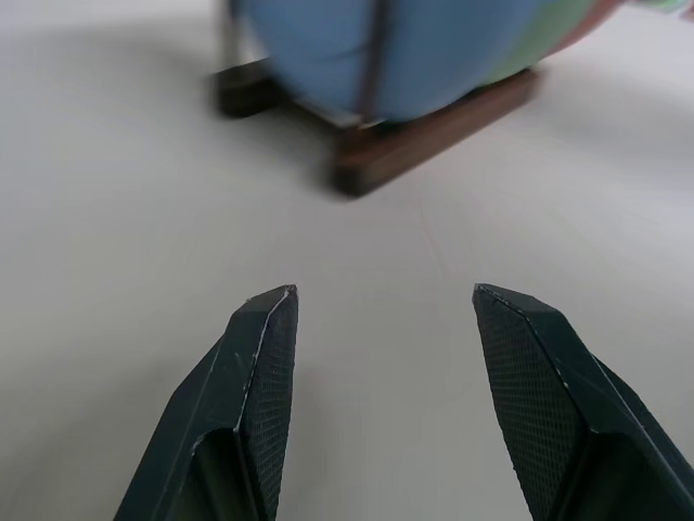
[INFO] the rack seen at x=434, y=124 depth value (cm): 23.6
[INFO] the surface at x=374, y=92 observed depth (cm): 19.0
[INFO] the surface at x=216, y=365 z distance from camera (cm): 6.9
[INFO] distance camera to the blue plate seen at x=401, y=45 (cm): 16.6
